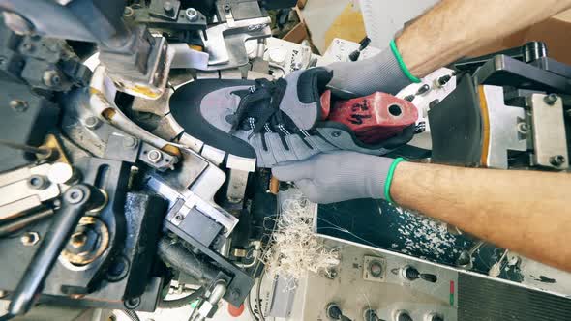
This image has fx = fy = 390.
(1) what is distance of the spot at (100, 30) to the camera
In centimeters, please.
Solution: 34.5 cm
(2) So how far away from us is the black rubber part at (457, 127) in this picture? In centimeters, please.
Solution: 46.4 cm
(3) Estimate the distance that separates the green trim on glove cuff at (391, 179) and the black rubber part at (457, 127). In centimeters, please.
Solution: 9.8 cm
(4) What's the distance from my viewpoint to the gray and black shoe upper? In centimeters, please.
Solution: 52.3 cm
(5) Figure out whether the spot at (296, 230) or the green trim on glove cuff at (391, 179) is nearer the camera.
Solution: the green trim on glove cuff at (391, 179)
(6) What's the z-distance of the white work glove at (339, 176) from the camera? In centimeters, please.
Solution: 52.5 cm
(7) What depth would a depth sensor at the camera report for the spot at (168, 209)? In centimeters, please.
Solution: 48.8 cm
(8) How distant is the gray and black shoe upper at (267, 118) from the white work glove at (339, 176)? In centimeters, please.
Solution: 12.4 cm
